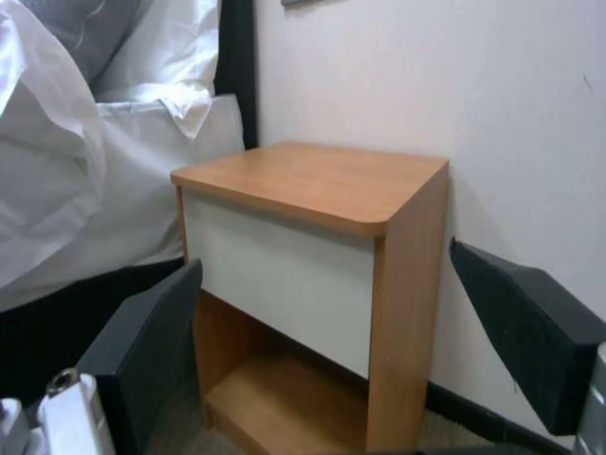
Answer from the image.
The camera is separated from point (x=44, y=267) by 43.0 centimetres.
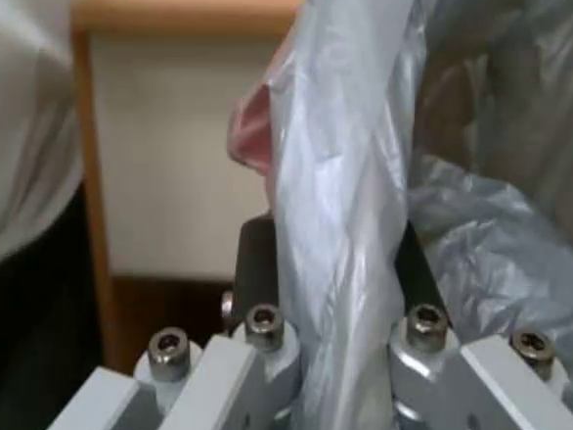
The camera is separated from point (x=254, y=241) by 12.7 centimetres.
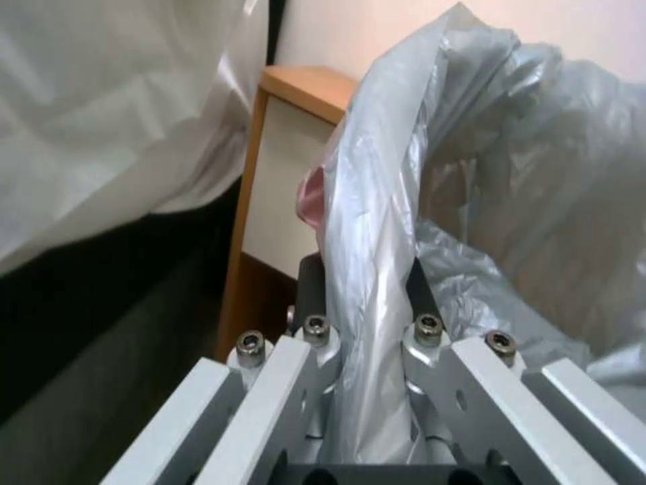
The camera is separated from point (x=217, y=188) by 36.0 centimetres.
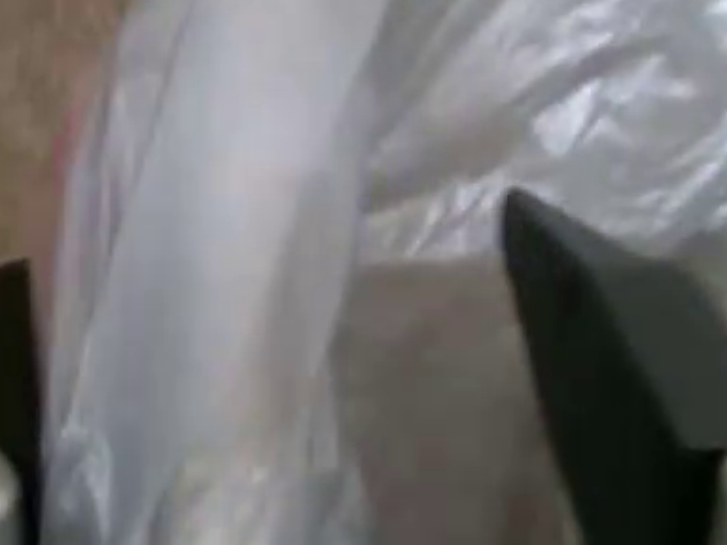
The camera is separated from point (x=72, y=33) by 42.0 centimetres.
